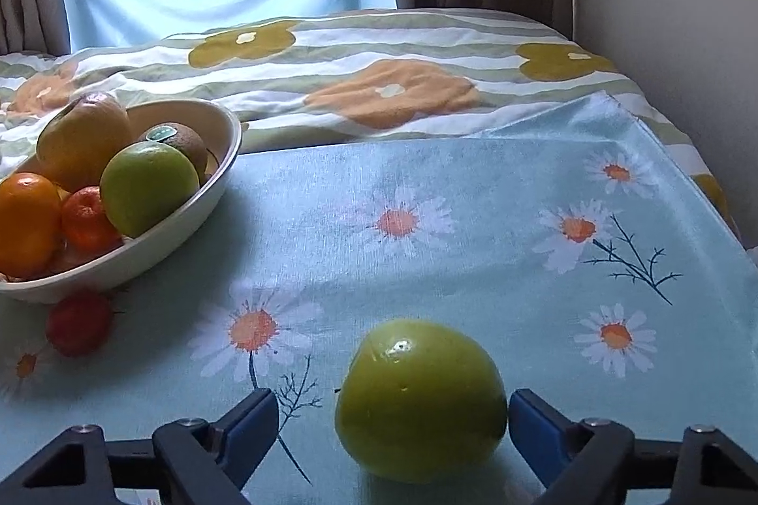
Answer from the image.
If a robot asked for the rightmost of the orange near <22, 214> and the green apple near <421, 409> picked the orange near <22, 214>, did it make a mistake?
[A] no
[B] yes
B
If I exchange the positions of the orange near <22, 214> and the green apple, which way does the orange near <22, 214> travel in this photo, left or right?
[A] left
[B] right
B
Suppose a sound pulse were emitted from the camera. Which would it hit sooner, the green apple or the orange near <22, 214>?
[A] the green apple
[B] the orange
A
